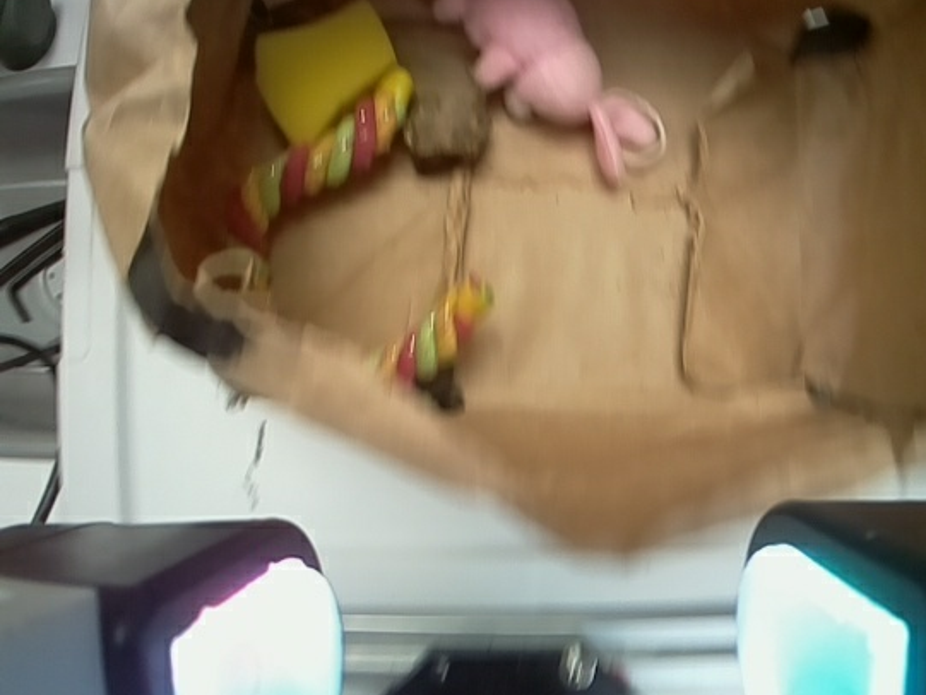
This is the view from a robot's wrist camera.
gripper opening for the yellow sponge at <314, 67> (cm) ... 4
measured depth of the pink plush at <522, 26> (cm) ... 22
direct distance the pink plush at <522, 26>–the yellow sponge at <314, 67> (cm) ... 8
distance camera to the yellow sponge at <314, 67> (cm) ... 21
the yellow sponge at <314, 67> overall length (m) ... 0.05
